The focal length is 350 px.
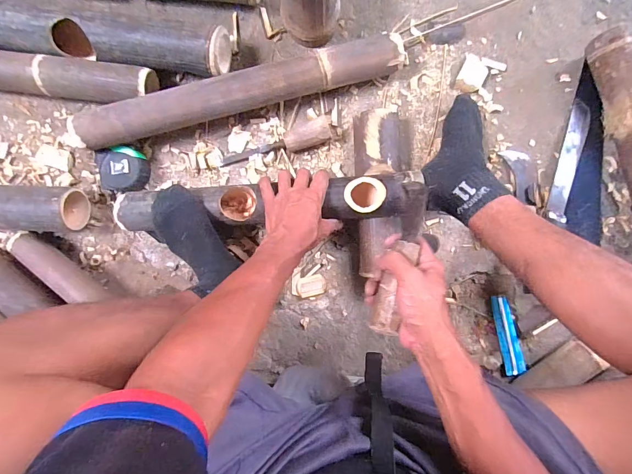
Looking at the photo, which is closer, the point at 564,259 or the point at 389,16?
the point at 564,259

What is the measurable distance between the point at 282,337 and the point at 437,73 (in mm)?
552

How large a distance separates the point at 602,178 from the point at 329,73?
1.741 ft

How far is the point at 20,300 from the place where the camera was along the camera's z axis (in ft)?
1.958

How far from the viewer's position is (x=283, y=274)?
426 millimetres

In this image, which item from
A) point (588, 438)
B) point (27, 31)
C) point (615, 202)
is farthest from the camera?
point (615, 202)

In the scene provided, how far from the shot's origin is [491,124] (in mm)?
622

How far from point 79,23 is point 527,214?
0.721 m

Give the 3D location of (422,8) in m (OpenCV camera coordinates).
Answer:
(0.191, -0.410, 0.621)

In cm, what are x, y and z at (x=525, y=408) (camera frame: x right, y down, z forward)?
(22.9, 18.7, 37.7)

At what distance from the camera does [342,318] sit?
24.48 inches

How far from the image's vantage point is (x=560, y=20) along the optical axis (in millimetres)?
630

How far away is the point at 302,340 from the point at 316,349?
3.0cm

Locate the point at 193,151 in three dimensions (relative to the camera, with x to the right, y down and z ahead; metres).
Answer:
(-0.219, -0.153, 0.617)

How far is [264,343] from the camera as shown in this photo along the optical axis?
24.80 inches

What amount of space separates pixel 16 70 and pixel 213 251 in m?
0.458

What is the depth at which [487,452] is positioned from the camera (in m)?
0.314

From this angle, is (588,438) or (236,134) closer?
(588,438)

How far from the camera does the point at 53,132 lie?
623 mm

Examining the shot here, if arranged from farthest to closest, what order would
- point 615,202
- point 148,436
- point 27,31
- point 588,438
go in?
point 615,202, point 27,31, point 588,438, point 148,436

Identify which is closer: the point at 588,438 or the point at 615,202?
the point at 588,438

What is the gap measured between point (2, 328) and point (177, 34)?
478 millimetres

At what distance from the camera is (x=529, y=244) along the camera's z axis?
1.436 feet
